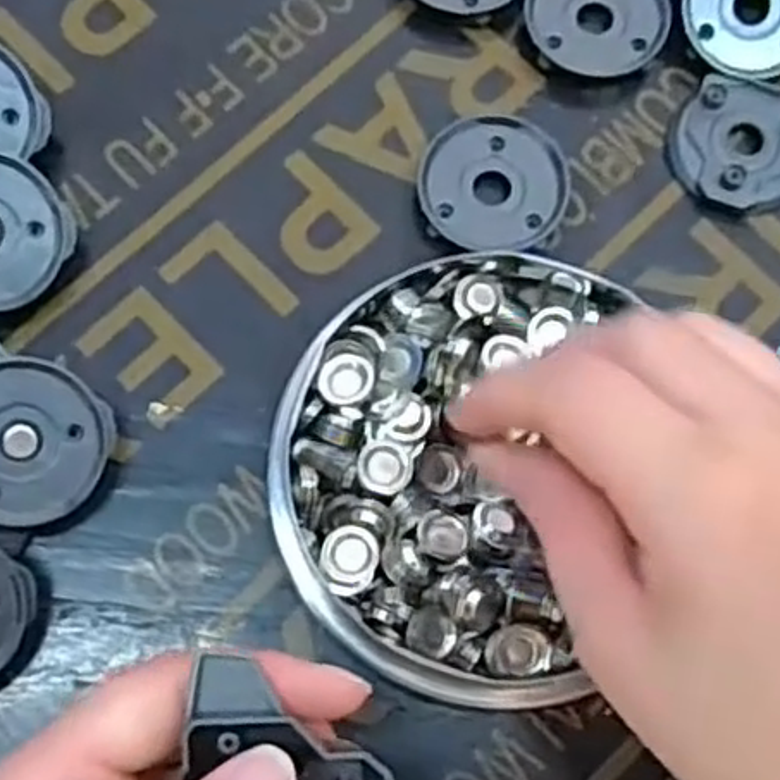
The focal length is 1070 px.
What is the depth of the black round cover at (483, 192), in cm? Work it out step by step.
Opposite edges: (415, 187), (570, 187)
True span: about 4.5 cm
Span in the image = 570 - 415 = 155 px
Depth = focal length * true span / span in the image = 1070 * 4.5 / 155 = 31.1 cm
